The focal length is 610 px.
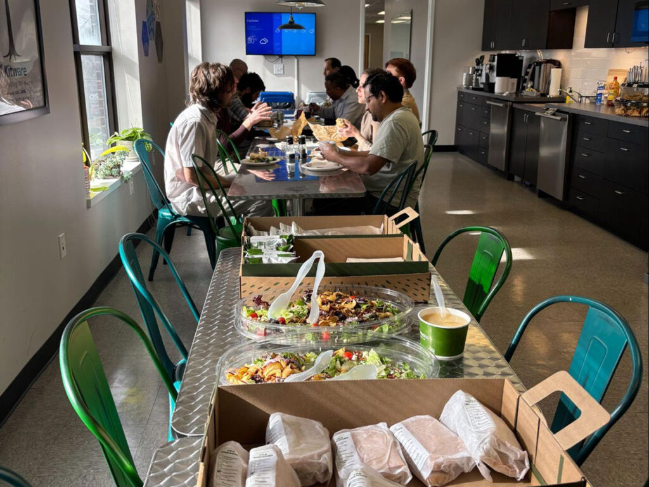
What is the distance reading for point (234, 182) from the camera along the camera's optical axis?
11.0ft

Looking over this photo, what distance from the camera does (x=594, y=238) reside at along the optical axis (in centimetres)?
513

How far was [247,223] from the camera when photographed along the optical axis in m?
2.13

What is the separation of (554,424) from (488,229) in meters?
0.83

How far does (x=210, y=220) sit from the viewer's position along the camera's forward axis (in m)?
3.51

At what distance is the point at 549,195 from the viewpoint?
6719 millimetres

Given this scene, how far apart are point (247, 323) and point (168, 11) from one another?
18.6 feet

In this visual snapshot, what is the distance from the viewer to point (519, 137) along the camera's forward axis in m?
7.19

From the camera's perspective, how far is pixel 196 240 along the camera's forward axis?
5.12m

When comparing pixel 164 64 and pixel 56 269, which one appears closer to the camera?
pixel 56 269

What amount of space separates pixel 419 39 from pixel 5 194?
8247mm

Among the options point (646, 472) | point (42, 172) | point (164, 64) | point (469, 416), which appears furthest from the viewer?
point (164, 64)

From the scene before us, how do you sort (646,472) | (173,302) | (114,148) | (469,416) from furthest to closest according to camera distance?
(114,148) → (173,302) → (646,472) → (469,416)

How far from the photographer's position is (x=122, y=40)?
197 inches

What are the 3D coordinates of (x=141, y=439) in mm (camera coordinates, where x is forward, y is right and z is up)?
(2348, -701, -749)

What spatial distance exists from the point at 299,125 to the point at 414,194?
127 cm

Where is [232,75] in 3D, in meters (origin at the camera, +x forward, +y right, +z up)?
(3.73, -0.56, 1.02)

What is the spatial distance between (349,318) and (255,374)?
333 mm

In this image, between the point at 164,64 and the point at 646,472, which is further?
the point at 164,64

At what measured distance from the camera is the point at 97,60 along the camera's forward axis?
15.6 ft

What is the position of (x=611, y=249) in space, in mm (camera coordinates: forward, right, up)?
(4812, 2258, -47)

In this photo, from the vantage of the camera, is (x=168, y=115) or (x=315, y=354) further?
(x=168, y=115)

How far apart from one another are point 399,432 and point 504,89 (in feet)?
25.0
